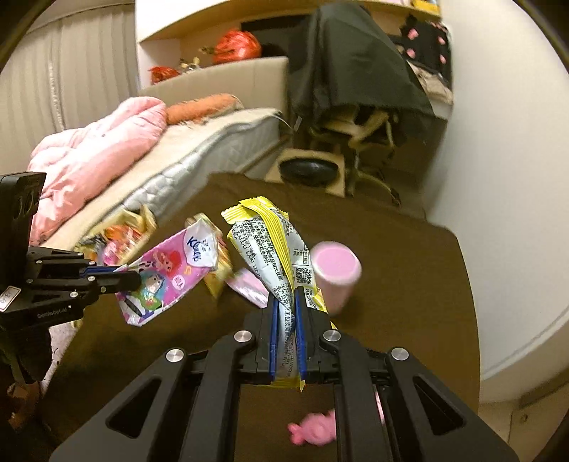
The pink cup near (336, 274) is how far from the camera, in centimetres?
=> about 20.5 centimetres
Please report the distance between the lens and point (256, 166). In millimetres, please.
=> about 1019 millimetres
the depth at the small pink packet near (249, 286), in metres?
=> about 0.258 metres
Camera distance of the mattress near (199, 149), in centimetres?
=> about 62.8 centimetres
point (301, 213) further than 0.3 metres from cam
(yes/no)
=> yes
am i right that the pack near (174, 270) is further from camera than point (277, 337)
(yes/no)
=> yes
